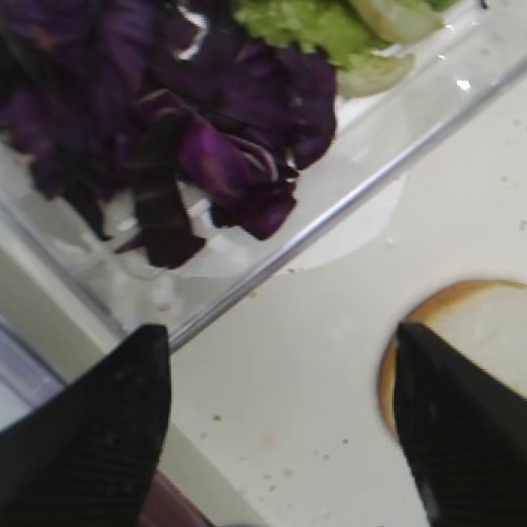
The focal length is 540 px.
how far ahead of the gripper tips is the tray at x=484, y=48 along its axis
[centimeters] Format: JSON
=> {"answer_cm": 12.6}
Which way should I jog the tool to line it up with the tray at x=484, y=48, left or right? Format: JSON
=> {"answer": "right"}
